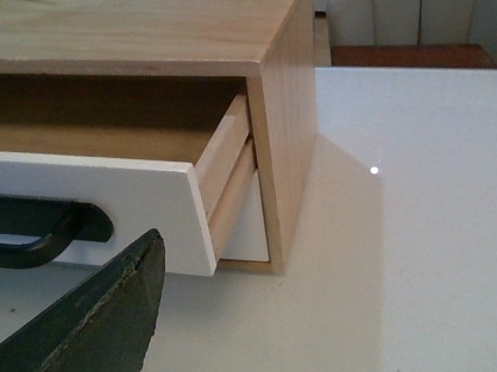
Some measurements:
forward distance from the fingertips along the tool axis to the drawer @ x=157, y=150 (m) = 0.259
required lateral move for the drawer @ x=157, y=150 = left
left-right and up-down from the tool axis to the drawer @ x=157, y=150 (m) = left 0.143 and down 0.131
